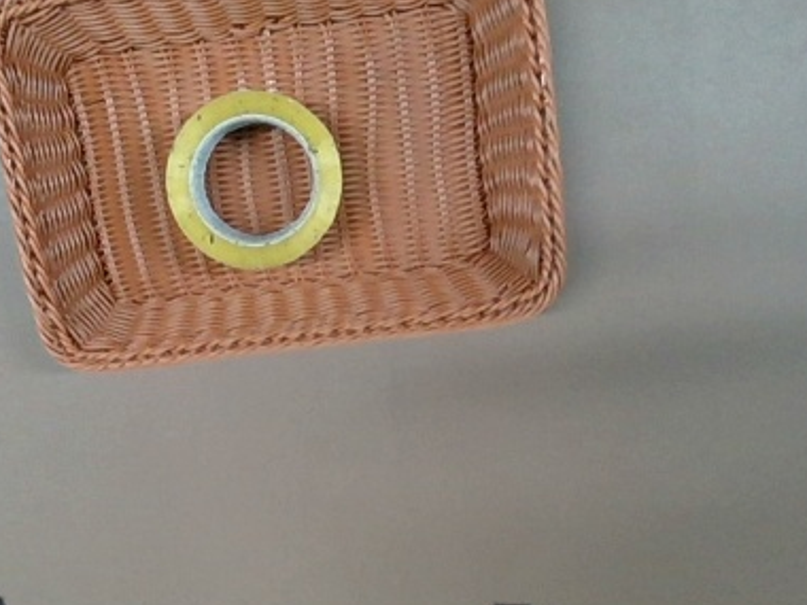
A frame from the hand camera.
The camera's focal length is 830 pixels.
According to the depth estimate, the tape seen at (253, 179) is 57.9 cm from the camera.
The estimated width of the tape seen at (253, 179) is 11.2 cm.
